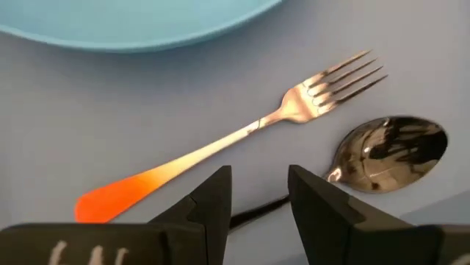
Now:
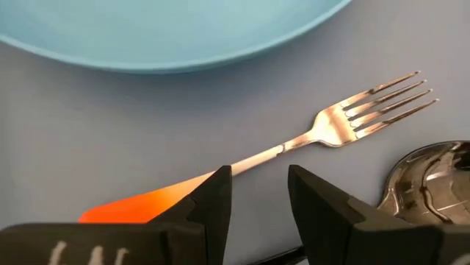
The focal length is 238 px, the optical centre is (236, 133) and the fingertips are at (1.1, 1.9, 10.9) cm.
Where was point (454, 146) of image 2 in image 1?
[384, 123]
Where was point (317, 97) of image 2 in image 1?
[285, 76]
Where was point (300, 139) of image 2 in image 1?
[271, 117]
